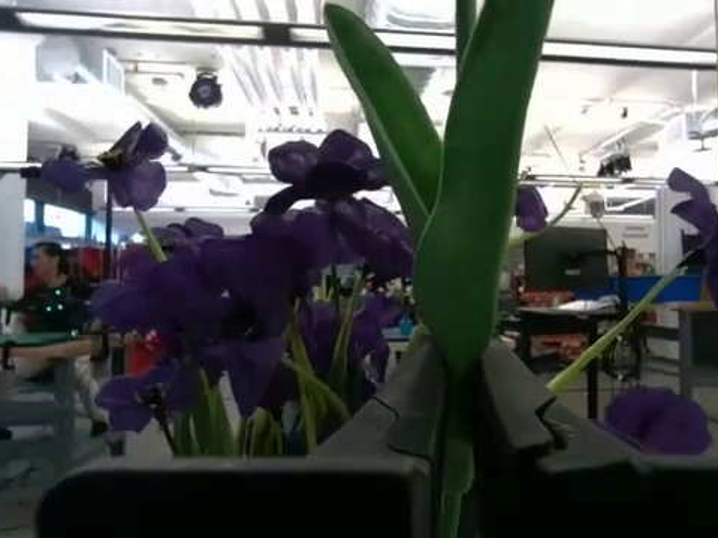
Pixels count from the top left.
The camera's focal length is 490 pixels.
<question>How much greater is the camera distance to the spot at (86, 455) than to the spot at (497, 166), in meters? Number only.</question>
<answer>2.82</answer>
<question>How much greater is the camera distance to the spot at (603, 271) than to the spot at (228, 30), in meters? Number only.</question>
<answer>0.62</answer>
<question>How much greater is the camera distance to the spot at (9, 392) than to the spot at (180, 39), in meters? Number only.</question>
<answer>0.42</answer>
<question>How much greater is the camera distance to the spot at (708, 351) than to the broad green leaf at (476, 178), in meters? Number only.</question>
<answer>3.68</answer>
